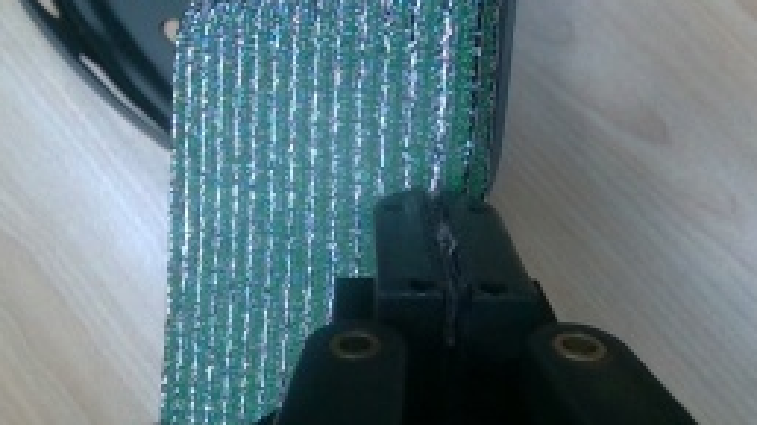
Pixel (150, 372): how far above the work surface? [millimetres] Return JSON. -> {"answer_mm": 0}
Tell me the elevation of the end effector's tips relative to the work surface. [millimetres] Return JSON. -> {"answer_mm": 123}
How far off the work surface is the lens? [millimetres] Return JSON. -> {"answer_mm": 236}
